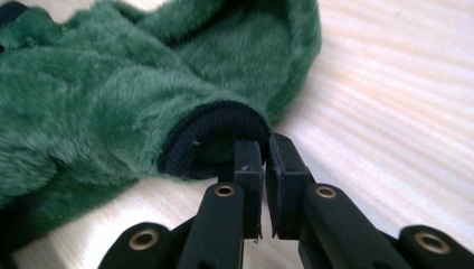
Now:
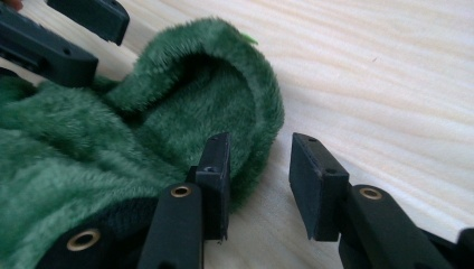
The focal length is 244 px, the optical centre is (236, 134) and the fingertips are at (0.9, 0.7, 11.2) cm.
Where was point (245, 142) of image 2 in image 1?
[279, 73]
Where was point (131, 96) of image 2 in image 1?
[171, 22]
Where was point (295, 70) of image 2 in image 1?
[324, 18]
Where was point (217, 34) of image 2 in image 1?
out of view
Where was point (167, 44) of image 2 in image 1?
out of view
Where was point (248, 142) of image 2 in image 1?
[283, 73]
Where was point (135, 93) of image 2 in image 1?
[177, 18]
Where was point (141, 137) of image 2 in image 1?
[182, 59]
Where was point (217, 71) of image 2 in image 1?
[251, 10]
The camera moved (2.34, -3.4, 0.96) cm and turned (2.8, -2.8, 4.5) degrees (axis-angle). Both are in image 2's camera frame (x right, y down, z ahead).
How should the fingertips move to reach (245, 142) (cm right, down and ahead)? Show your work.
Match in image 1: (279, 73)
Lens distortion: small
Without the rotation = (279, 73) rotated by (-2.8, 2.8, -4.5) degrees = (286, 81)
Parallax in y = 81 - 142 = -61 px
Pixels from centre = 81 - 134 = -53 px
Depth = (focal length · move down - pixels from centre · move ahead) / parallax = (244 · (-3.4) - (-53) · 0.96) / (-61) = (-829.6 - (-50.88)) / (-61) = -778.72 / (-61) = 12.8 cm
Right of the camera = (x - centre x) · depth / focal length = (245 - 236) · 12.8 / 244 = 0.5 cm
Down from the camera = (y - centre y) · depth / focal length = (142 - 134) · 12.8 / 244 = 0.4 cm
Offset = (right, down, depth) - fingertips = (0.5, 0.4, 12.8) - (0.9, 0.7, 11.2) = (-0.4, -0.3, 1.6) cm
Would the fingertips close on that exact spot? no
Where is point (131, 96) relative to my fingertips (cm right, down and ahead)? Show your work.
Match in image 1: (171, 22)
Lens distortion: small
Without the rotation = (171, 22) rotated by (-2.8, 2.8, -4.5) degrees = (177, 42)
Parallax in y = 42 - 96 = -54 px
Pixels from centre = 42 - 134 = -92 px
Depth = (focal length · move down - pixels from centre · move ahead) / parallax = (244 · (-3.4) - (-92) · 0.96) / (-54) = (-829.6 - (-88.32)) / (-54) = -741.28 / (-54) = 13.7 cm
Right of the camera = (x - centre x) · depth / focal length = (131 - 236) · 13.7 / 244 = -5.9 cm
Down from the camera = (y - centre y) · depth / focal length = (96 - 134) · 13.7 / 244 = -2.1 cm
Offset = (right, down, depth) - fingertips = (-5.9, -2.1, 13.7) - (0.9, 0.7, 11.2) = (-6.8, -2.8, 2.5) cm
Would the fingertips close on that exact spot? no
